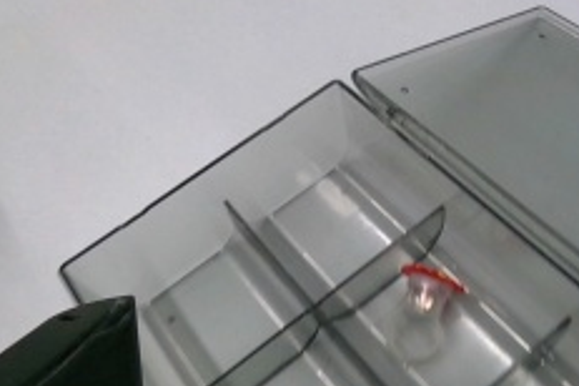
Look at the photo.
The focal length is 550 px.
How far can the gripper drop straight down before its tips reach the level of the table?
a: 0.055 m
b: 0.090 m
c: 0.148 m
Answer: b
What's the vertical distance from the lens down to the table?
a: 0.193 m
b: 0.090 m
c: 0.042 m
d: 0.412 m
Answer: a
